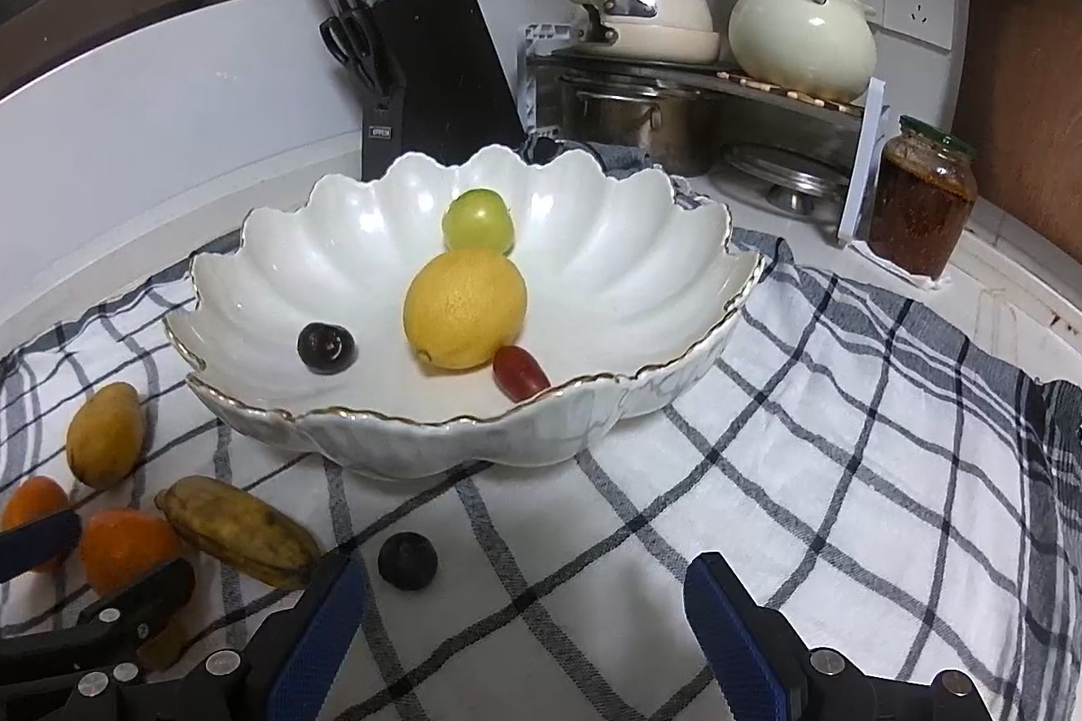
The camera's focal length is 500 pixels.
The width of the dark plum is 2.2 centimetres.
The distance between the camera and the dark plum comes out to 16.5 centimetres.
